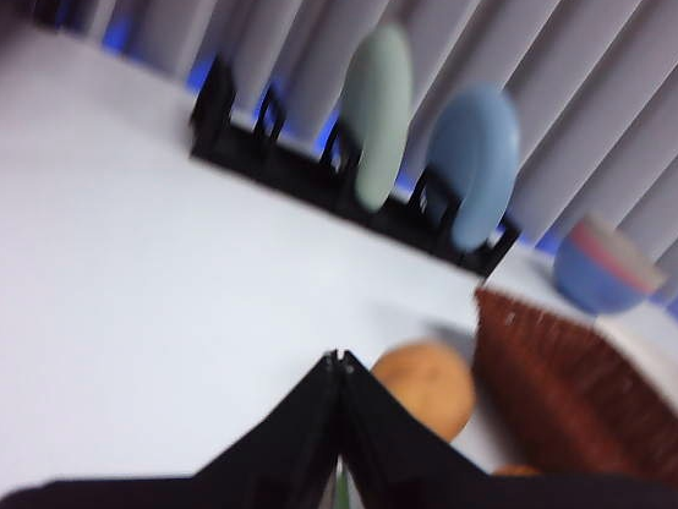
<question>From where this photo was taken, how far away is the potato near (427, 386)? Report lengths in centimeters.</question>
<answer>Estimated at 31.5cm.</answer>
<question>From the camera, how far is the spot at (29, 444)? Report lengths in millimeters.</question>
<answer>About 232mm.</answer>
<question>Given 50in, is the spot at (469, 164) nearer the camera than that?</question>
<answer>Yes.</answer>
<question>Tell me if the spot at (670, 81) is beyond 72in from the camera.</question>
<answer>No.</answer>
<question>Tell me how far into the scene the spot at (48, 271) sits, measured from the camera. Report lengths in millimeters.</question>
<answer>Somewhere near 321mm.</answer>
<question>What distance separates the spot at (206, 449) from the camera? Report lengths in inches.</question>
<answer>About 10.8in from the camera.</answer>
